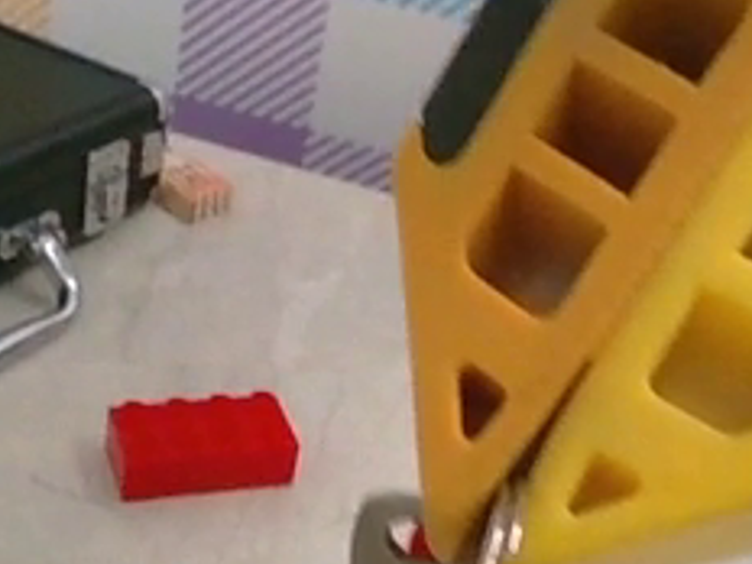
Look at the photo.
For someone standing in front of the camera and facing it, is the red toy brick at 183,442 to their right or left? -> right
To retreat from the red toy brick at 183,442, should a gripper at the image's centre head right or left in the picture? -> right
